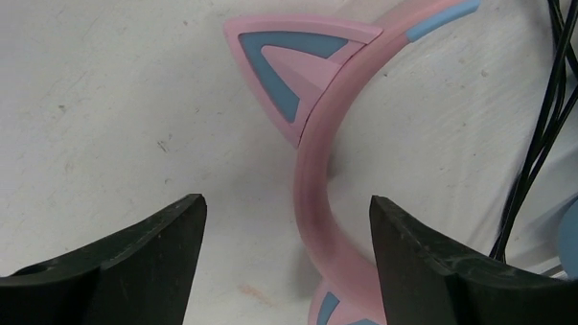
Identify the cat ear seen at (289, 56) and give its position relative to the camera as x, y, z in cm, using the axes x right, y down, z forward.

(-0.4, -3.6, 12.9)

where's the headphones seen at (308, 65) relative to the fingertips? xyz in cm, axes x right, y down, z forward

(0.8, -5.0, -2.0)

